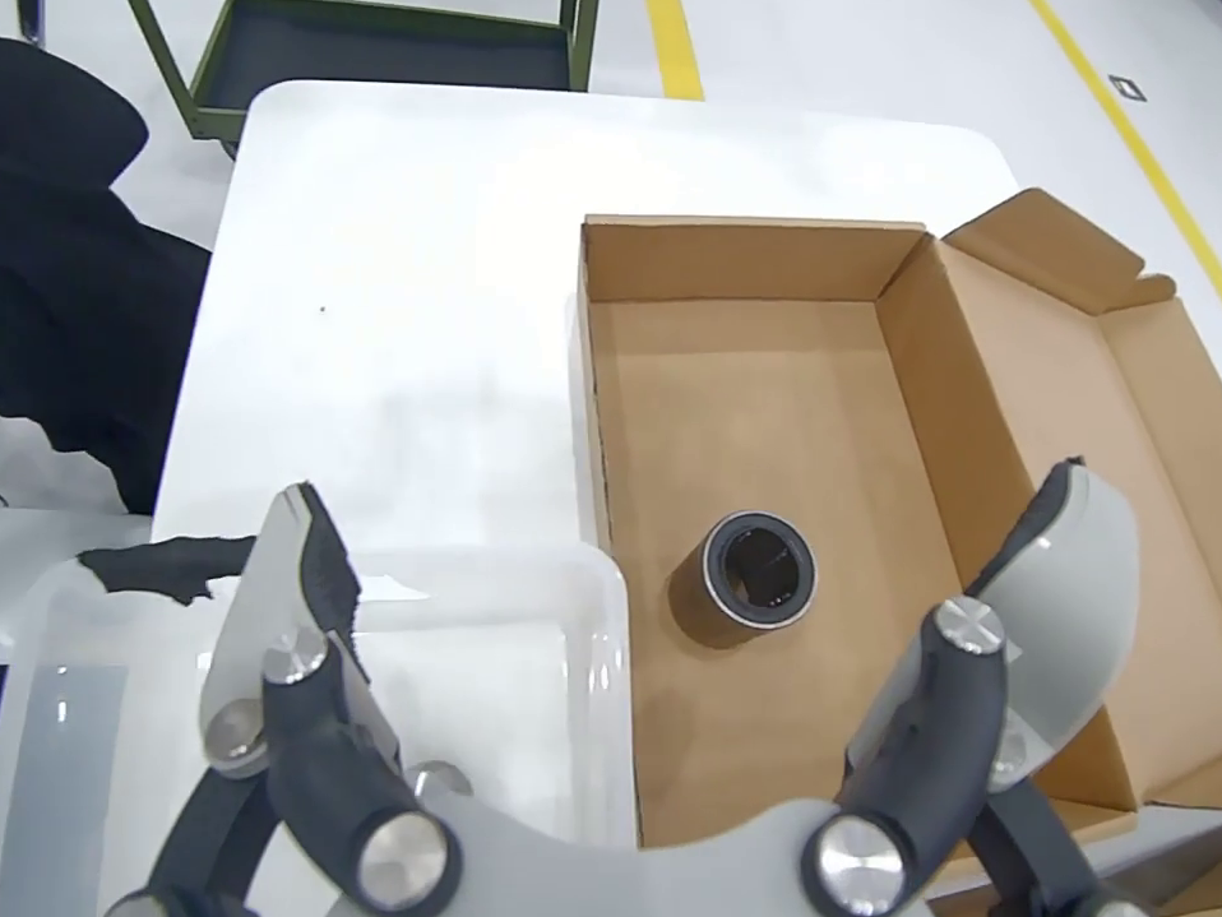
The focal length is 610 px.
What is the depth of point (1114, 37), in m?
1.88
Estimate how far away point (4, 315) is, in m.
0.32
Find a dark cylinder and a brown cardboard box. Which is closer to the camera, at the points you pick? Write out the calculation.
Dark cylinder: pixel (767, 565), depth ~ 27.2 cm
Brown cardboard box: pixel (887, 387), depth ~ 38.5 cm
Compare the depths: 27.2 < 38.5
Closer: dark cylinder
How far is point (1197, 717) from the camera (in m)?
0.29
